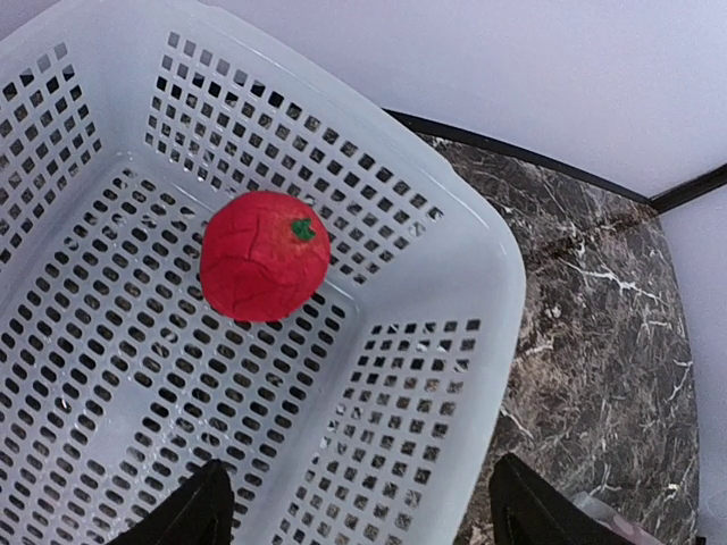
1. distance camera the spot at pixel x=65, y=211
approximately 18.1 centimetres
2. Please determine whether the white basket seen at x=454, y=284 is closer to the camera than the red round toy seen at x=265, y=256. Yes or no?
no
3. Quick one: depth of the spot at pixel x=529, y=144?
approximately 40.8 centimetres
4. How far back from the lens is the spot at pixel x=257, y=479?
approximately 19.4 centimetres
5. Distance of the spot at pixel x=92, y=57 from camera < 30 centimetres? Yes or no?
yes
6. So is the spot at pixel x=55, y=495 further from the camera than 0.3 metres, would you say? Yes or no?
no
